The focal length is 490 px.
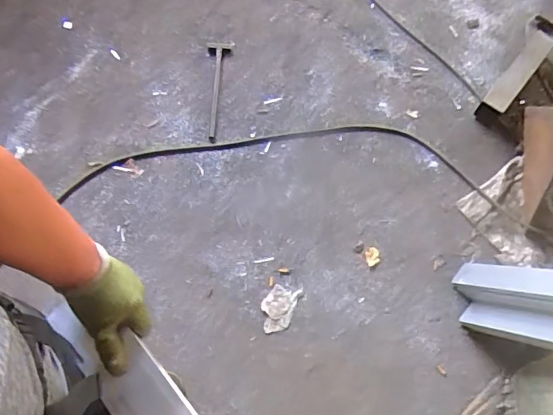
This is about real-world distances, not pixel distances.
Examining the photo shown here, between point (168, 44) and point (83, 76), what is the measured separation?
0.990ft

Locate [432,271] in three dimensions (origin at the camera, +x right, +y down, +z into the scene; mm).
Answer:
(432, 177, 1371)

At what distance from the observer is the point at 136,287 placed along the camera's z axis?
651 millimetres

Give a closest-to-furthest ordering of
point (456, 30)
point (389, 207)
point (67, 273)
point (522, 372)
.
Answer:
point (67, 273) < point (522, 372) < point (389, 207) < point (456, 30)

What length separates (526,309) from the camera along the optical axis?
45.90 inches

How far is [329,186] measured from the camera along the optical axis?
4.844 ft

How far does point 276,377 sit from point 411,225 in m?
0.567

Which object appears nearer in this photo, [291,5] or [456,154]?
[456,154]

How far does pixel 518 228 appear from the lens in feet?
4.573

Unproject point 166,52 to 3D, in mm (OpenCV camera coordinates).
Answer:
(-367, -517, 1651)

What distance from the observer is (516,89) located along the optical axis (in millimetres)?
1445

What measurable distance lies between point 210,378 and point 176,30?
3.655 feet

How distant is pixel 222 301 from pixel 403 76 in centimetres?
88.8

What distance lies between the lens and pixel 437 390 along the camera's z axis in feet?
4.196

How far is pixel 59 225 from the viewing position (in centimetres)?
55.5

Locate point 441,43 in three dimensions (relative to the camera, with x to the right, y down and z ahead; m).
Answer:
(0.533, -0.530, 1.593)

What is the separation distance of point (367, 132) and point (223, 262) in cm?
59.5

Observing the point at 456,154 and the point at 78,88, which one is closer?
the point at 456,154

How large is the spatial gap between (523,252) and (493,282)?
19.3cm

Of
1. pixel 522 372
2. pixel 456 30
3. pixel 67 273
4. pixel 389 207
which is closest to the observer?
pixel 67 273

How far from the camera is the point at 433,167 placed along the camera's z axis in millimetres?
1469

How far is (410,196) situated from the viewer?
1.449 meters

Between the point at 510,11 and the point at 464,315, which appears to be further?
the point at 510,11
